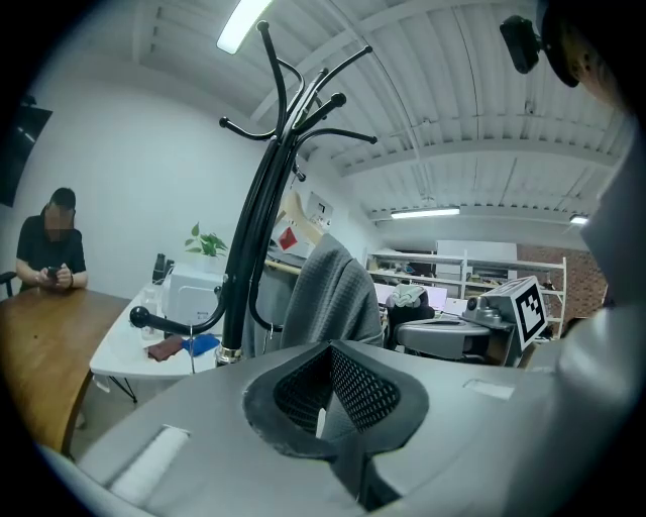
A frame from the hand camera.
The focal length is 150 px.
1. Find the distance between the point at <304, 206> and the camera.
Approximately 1.72 meters.
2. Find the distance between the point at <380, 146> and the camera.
Approximately 1.61 meters.
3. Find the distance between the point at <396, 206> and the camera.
Approximately 2.89 meters.
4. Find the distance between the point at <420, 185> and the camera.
Approximately 2.07 meters.
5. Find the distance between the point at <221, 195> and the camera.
Approximately 1.22 meters.
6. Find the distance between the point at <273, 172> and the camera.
Approximately 0.21 meters.
